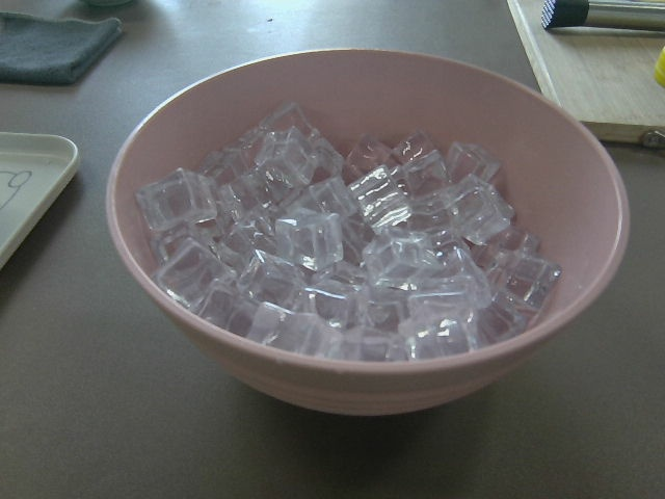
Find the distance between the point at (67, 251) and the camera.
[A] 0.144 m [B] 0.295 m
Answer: B
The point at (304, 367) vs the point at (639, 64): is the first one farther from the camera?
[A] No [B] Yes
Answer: A
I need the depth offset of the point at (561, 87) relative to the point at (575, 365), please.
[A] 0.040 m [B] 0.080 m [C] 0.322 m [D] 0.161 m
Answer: D
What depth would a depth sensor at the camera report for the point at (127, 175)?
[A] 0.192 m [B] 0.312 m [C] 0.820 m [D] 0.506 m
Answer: A
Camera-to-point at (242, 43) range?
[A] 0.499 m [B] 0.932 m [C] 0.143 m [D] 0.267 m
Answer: A
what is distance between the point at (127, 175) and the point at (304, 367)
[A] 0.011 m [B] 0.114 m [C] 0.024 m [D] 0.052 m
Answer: B
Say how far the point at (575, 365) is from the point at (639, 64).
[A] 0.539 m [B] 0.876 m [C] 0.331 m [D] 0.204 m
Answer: C
